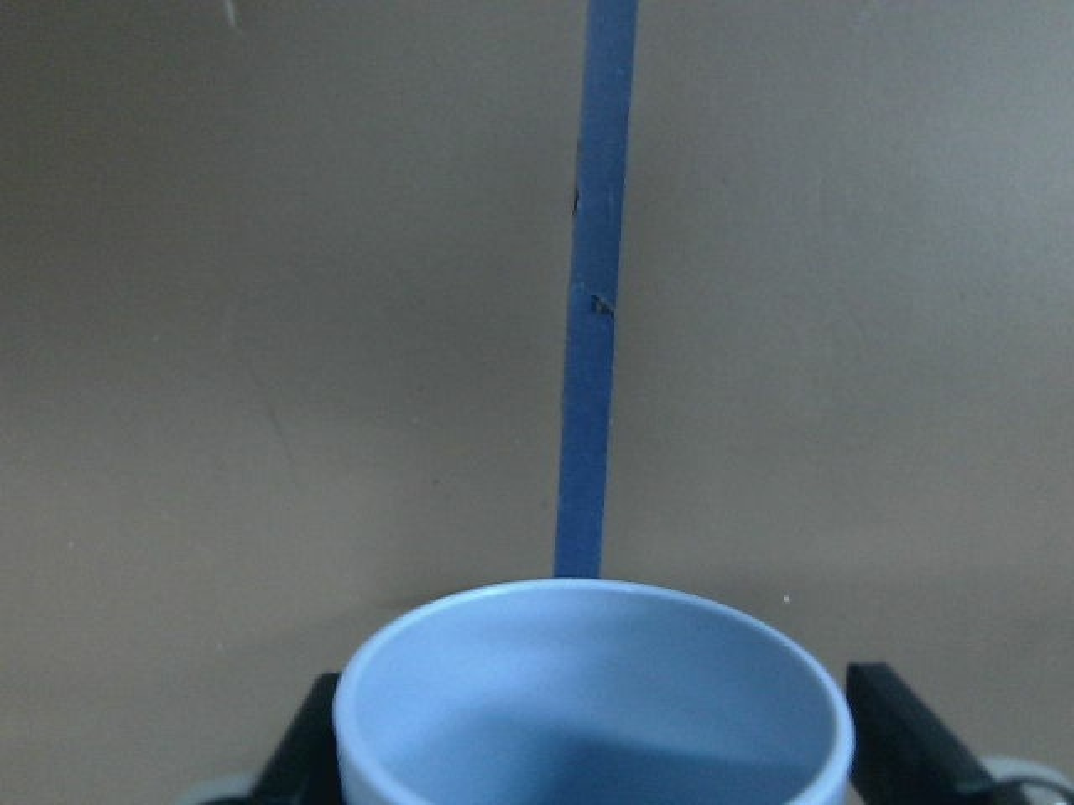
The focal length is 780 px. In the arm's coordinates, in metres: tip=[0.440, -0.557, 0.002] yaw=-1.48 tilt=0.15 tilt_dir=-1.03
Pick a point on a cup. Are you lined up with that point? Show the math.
Cup: pixel (564, 691)
Where the gripper would land: (598, 685)
Offset right in the image ≈ -0.009 m
Offset up in the image ≈ 0.004 m
Image right, in the arm's axes = (cos(yaw), sin(yaw)) = (cos(-1.48), sin(-1.48)) = (0.091, -0.996)
Image up, in the arm's axes = (-sin(yaw), cos(yaw)) = (0.996, 0.091)
Move = offset right × image right + offset up × image up = -0.009 × (0.091, -0.996) + 0.004 × (0.996, 0.091) = (0.003, 0.009) m
Goal = tip + move = (0.440, -0.557) + (0.003, 0.009) = (0.443, -0.548) m
Length of the move = √(0.003² + 0.009²) = 0.009 m
Lined up (within 0.02 m)? 0.009 < 0.02, so yes
